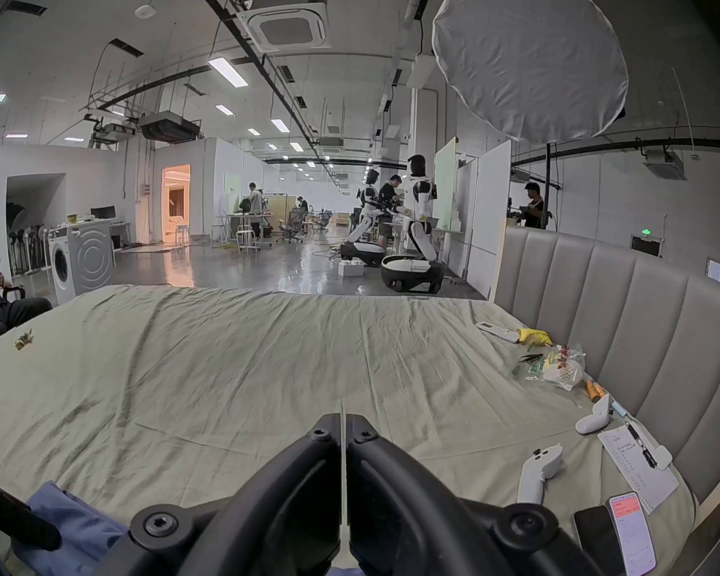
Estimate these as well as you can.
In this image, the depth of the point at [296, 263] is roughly 4195 millimeters.
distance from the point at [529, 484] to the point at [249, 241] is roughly 5569 millimeters
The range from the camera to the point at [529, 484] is 238 millimeters.
